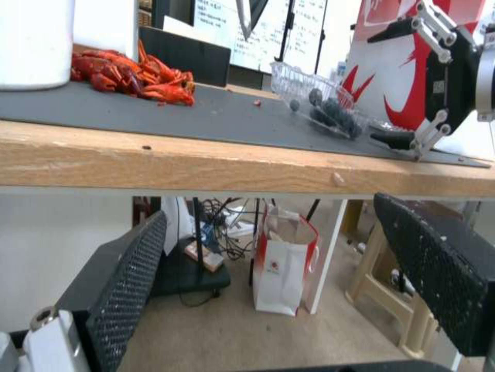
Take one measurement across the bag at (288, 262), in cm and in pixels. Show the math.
True size ~ 29.4 cm
Opposite edges: (254, 255), (313, 268)
Size in pixels = sqrt((313 - 254)**2 + (268 - 255)**2) = 60 px
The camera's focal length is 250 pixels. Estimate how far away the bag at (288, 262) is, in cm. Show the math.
Depth = focal length * true size / size in pixels = 250 * 29.4 / 60 = 122.5 cm
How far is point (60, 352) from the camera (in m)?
0.062
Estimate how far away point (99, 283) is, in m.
0.076
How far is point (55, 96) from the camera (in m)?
0.228
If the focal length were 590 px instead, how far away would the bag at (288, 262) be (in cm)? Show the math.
Depth = focal length * true size / size in pixels = 590 * 29.4 / 60 = 289.1 cm
